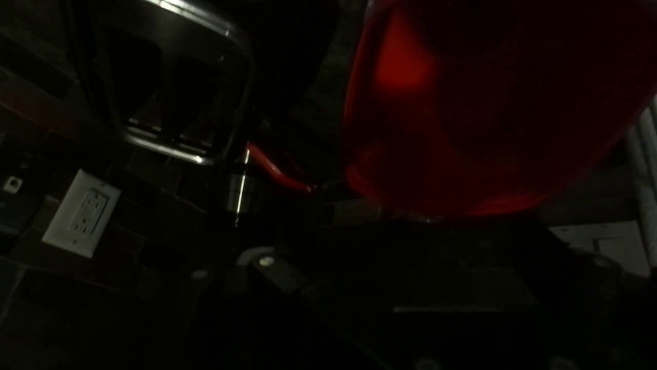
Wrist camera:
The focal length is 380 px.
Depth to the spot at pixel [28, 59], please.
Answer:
About 57.4 cm from the camera.
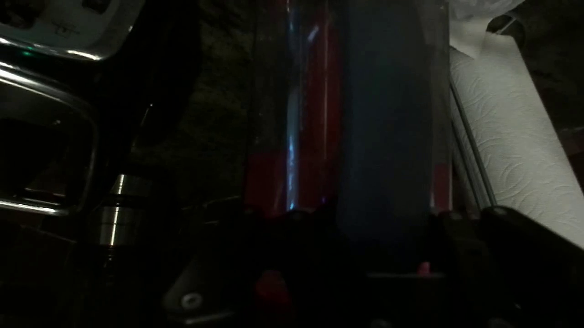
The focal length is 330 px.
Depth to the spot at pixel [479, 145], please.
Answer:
About 29.6 cm from the camera.
